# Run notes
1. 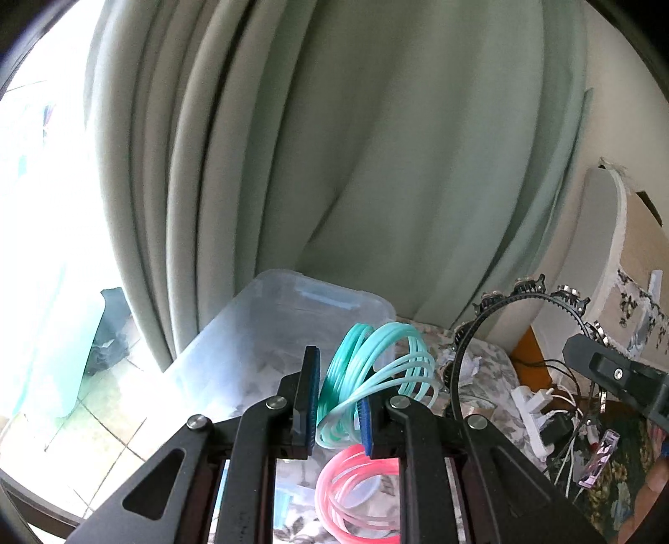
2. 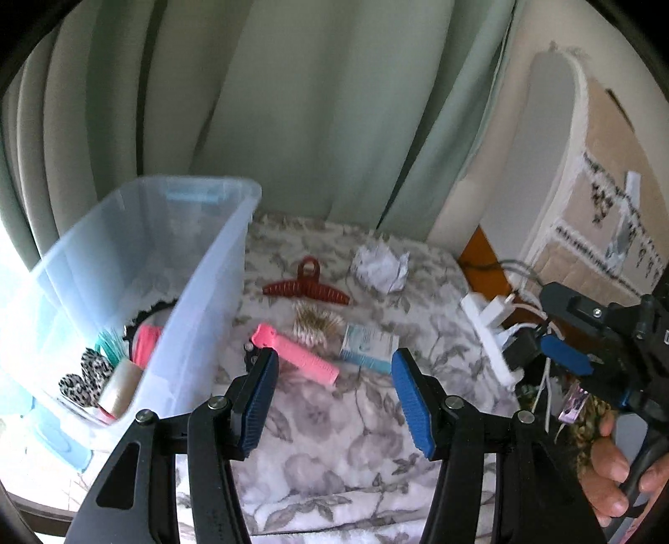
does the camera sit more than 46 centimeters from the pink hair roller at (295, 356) no
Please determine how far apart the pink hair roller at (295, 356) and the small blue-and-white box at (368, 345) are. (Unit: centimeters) 9.2 centimeters
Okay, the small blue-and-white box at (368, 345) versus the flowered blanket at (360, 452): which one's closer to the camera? the flowered blanket
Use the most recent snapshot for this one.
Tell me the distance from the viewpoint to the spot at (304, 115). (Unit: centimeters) 35.8 centimeters
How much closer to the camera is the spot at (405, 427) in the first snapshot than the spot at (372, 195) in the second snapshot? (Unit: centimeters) 40.4 centimeters
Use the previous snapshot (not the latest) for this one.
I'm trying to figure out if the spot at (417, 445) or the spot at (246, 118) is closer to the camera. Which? the spot at (417, 445)
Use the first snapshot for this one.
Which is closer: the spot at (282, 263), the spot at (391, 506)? the spot at (391, 506)
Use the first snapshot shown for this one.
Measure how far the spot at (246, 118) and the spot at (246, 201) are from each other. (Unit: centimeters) 16.0 centimeters
